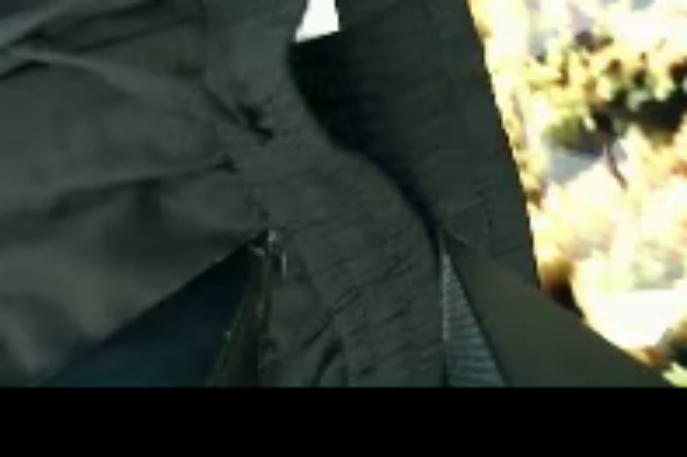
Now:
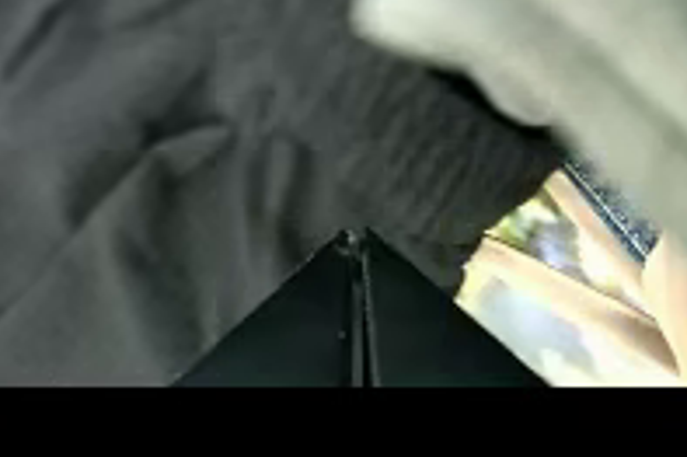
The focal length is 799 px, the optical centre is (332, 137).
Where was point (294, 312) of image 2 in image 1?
on the gripper
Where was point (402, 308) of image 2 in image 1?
on the gripper
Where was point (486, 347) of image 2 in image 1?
on the gripper
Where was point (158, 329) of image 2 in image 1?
out of view
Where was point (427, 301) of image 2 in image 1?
on the gripper
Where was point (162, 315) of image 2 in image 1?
out of view
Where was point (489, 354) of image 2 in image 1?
on the gripper
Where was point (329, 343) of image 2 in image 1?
on the gripper
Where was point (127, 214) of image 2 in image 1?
out of view
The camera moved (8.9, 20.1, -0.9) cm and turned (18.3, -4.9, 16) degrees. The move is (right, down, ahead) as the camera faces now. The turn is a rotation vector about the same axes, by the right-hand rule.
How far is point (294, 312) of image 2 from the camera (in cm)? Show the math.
Match in image 1: it moves with the camera, so can't triangulate
Depth ≈ 12.4 cm
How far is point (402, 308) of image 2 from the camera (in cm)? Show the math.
Match in image 1: it moves with the camera, so can't triangulate
Depth ≈ 12.6 cm
